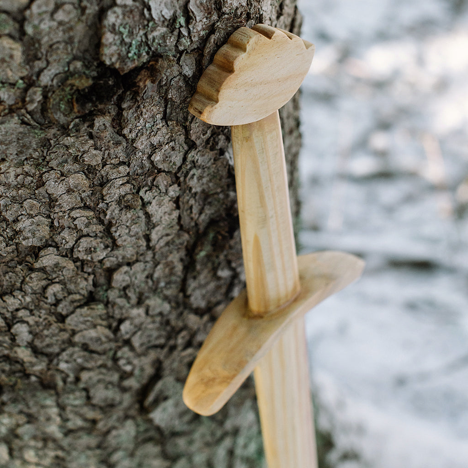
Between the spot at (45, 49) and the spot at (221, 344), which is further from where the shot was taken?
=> the spot at (221, 344)
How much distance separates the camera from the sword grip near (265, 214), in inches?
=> about 14.6 inches
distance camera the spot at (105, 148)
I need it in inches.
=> about 14.0 inches
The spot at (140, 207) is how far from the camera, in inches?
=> about 15.1 inches
